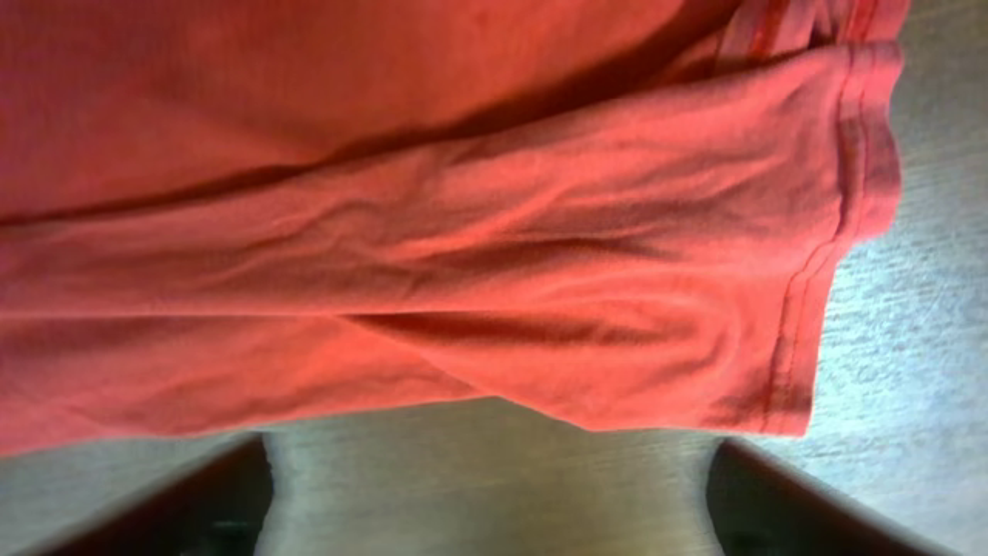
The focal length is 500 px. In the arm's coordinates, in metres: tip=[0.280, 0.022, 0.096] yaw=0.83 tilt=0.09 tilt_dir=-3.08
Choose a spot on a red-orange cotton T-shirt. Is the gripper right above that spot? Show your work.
Red-orange cotton T-shirt: at (365, 206)
Spot straight below the gripper: (508, 269)
Error right in the image ≈ -0.056 m
Error up in the image ≈ 0.022 m
Image right, in the arm's axes = (cos(yaw), sin(yaw)) = (cos(0.83), sin(0.83)) = (0.675, 0.738)
Image up, in the arm's axes = (-sin(yaw), cos(yaw)) = (-0.738, 0.675)
Move = error right × image right + error up × image up = -0.056 × (0.675, 0.738) + 0.022 × (-0.738, 0.675) = (-0.054, -0.026) m
Goal = tip + move = (0.280, 0.022) + (-0.054, -0.026) = (0.226, -0.004) m
Distance to move = √((-0.054)² + (-0.026)²) = 0.060 m
Lined up (within 0.02 m)? 0.060 ≥ 0.02, so no
